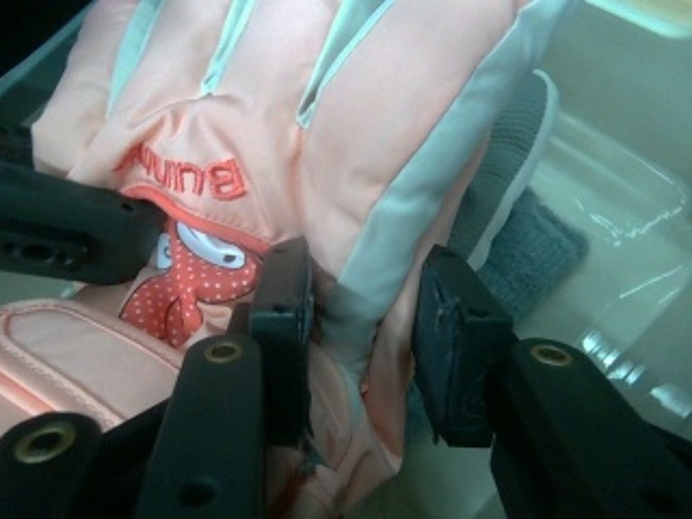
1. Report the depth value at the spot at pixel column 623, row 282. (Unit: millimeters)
170 millimeters
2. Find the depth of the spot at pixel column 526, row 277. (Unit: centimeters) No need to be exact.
16 centimeters
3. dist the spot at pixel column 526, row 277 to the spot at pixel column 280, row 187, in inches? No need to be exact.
4 inches
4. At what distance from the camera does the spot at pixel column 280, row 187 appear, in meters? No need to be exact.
0.09 meters
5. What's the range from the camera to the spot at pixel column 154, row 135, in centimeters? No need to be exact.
9 centimeters
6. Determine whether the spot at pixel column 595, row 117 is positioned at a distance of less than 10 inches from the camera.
yep
